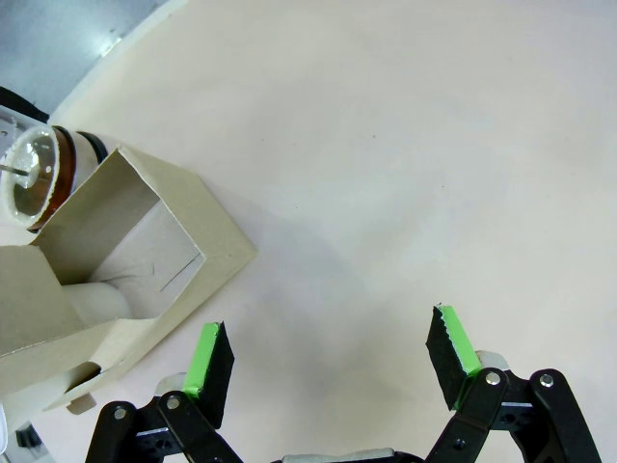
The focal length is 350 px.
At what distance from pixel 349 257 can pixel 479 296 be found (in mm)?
97

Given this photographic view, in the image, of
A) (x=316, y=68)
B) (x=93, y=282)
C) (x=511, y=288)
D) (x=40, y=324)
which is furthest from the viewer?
(x=93, y=282)

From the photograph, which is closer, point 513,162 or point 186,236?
point 513,162

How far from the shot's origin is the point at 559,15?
21.6cm

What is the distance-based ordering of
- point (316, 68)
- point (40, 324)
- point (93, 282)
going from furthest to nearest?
point (93, 282) > point (316, 68) > point (40, 324)

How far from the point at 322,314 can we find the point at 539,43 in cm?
29.0

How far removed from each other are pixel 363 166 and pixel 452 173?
0.209ft

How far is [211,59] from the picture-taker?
0.26 metres

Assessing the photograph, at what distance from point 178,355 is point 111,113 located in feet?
0.74

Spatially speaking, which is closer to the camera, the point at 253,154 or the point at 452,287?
the point at 452,287

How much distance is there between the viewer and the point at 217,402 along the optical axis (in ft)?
0.36

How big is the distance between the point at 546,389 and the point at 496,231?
0.17m

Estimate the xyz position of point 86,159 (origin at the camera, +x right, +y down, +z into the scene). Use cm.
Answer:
(-17.3, -6.0, 23.0)

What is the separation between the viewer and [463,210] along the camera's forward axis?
22.8cm

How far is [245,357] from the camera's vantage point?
0.811 feet

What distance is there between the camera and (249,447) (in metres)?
0.24

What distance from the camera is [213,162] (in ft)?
0.84

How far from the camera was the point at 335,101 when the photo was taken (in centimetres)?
24.5

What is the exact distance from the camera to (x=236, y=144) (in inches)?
10.05

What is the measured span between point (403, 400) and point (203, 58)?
316 millimetres

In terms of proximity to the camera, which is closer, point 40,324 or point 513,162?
point 40,324

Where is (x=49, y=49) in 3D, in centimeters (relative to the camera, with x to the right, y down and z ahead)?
(-149.9, -108.2, 140.8)

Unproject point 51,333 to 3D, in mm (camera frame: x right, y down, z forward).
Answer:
(-127, 48, 136)
